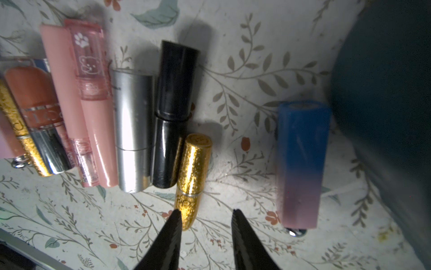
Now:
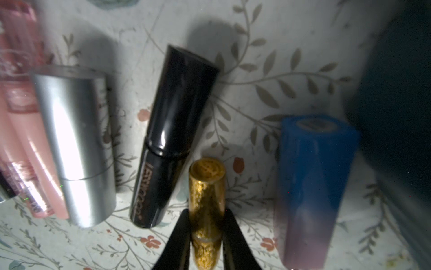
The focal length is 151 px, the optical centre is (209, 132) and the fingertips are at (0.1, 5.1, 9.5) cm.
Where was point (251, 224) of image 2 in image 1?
[256, 198]
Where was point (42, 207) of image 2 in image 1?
[91, 178]
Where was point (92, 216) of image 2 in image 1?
[136, 182]
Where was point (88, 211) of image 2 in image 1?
[134, 177]
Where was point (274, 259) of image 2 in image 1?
[278, 233]
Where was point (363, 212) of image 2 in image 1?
[351, 185]
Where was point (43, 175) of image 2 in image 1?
[96, 151]
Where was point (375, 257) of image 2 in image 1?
[368, 230]
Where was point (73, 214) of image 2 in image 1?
[122, 179]
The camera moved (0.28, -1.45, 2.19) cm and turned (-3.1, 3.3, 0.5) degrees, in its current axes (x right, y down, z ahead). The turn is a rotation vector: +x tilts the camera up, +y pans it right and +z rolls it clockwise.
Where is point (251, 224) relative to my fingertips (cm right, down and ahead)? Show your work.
Match in image 1: (256, 198)
Lens distortion: small
Corrected for the turn = (256, 198) rotated by (3.1, -3.3, -0.5) degrees = (246, 187)
Disparity in y = 187 − 224 = -37 px
Pixels from centre = 187 − 132 = 55 px
Depth = (focal length × move down − pixels from centre × move ahead) ÷ disparity = (151 × (-1.45) − 55 × 2.19) ÷ (-37) = (-218.95 − 120.45) ÷ (-37) = -339.4 ÷ (-37) = 9.2 cm
Right of the camera ≈ 2.5 cm
Down from the camera ≈ 5.2 cm
Offset = (right, down, depth) − fingertips = (2.5, 5.2, 9.2) − (0.1, 5.1, 9.5) = (2.4, 0.1, -0.3) cm
Between the fingers? maybe
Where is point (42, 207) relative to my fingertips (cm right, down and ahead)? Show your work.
Match in image 1: (91, 178)
Lens distortion: small
Corrected for the turn = (91, 178) rotated by (3.1, -3.3, -0.5) degrees = (79, 172)
Disparity in x = 79 − 42 = 37 px
Pixels from centre = 79 − 209 = -130 px
Depth = (focal length × move right − pixels from centre × move ahead) ÷ disparity = (151 × 0.28 − (-130) × 2.19) ÷ 37 = (42.28 − (-284.7)) ÷ 37 = 326.98 ÷ 37 = 8.8 cm
Right of the camera ≈ -9.8 cm
Down from the camera ≈ 4.1 cm
Offset = (right, down, depth) − fingertips = (-9.8, 4.1, 8.8) − (0.1, 5.1, 9.5) = (-9.9, -1.0, -0.7) cm
Between the fingers? no
